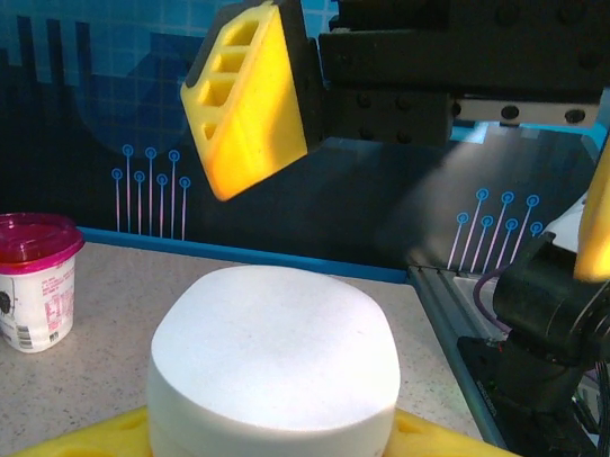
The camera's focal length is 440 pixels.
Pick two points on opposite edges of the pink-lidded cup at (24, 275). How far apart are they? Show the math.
Real size ≈ 13.0 cm
Endpoints: (24, 213), (24, 352)
Size in the image = 352 - 213 = 139 px
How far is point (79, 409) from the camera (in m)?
0.348
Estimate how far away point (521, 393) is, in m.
0.377
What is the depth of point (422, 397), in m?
0.401
